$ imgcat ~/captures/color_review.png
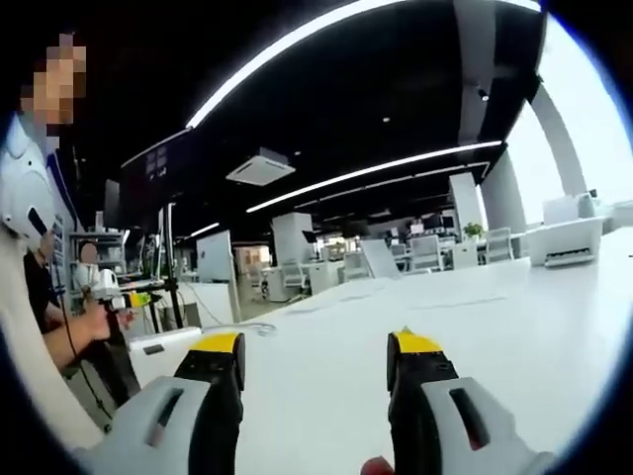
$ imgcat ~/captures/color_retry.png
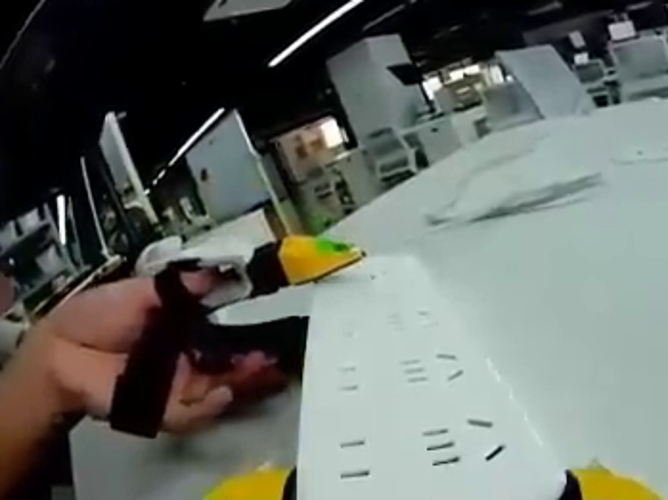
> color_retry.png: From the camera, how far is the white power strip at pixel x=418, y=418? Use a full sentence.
Seen from the camera, the white power strip at pixel x=418, y=418 lies at a depth of 0.1 m.
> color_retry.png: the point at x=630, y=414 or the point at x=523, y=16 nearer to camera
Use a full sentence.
Measured from the camera, the closer of the point at x=630, y=414 and the point at x=523, y=16 is the point at x=630, y=414.
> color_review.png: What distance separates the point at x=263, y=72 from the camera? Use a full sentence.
Seen from the camera, the point at x=263, y=72 lies at a depth of 1.6 m.
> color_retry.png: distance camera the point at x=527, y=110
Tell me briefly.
The point at x=527, y=110 sits 2.9 m from the camera.
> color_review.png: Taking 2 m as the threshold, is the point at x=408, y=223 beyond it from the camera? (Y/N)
Y
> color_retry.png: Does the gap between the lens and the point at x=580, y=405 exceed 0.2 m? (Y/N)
N
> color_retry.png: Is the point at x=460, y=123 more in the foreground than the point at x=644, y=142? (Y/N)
N
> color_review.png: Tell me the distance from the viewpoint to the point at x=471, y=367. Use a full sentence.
The distance from the camera to the point at x=471, y=367 is 0.2 m.
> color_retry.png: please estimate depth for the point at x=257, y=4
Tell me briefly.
The point at x=257, y=4 sits 3.1 m from the camera.
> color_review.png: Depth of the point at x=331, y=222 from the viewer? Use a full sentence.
The photo places the point at x=331, y=222 at a depth of 5.3 m.
